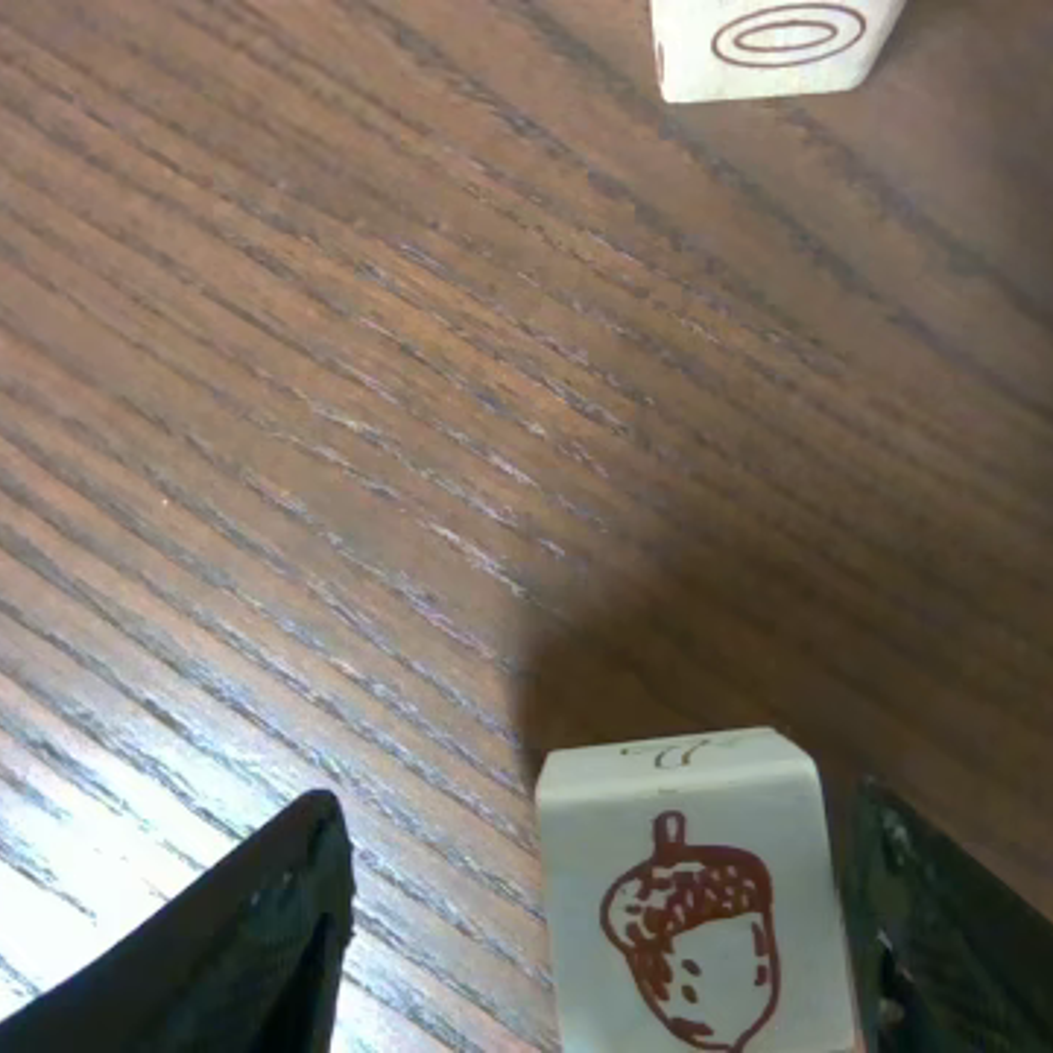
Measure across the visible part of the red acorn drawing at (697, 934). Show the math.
Actual size ≈ 2.0 cm
Endpoints: (614, 881), (779, 987)
Size in the image = sqrt((779 - 614)^2 + (987 - 881)^2) = 196 px
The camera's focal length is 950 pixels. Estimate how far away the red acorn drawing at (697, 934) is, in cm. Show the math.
Depth = focal length * actual size / size in the image = 950 * 2.0 / 196 = 9.7 cm
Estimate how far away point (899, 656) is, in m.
0.130
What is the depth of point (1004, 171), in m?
0.136
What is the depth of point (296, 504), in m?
0.134
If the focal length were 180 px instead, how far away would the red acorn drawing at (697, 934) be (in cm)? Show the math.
Depth = focal length * actual size / size in the image = 180 * 2.0 / 196 = 1.8 cm
